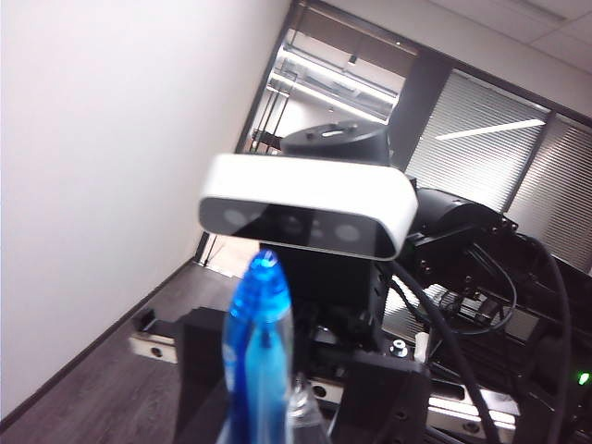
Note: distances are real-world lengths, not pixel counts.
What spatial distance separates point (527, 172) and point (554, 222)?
37.0cm

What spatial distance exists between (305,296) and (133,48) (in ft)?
3.31

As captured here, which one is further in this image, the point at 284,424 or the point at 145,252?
the point at 145,252

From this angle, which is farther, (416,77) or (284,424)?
(416,77)

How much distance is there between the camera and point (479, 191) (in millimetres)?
2720

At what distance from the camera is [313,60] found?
2676mm

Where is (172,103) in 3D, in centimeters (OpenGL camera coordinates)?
(-40.9, 37.3, -131.1)

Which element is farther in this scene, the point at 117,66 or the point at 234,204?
the point at 117,66

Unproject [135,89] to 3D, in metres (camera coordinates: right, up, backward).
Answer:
(-0.428, 0.340, -1.072)

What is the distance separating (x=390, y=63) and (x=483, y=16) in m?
0.58

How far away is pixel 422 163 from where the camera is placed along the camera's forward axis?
2722mm

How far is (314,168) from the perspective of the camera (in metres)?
0.14

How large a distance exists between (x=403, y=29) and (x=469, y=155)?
0.90 metres

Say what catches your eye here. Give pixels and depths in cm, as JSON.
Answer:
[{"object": "pen", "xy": [261, 352], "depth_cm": 8.1}]

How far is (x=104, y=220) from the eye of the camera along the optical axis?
117.3 centimetres

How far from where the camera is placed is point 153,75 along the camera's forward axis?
3.731 ft

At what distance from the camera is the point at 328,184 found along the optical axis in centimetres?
13.8

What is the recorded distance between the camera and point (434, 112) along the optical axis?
8.849 feet
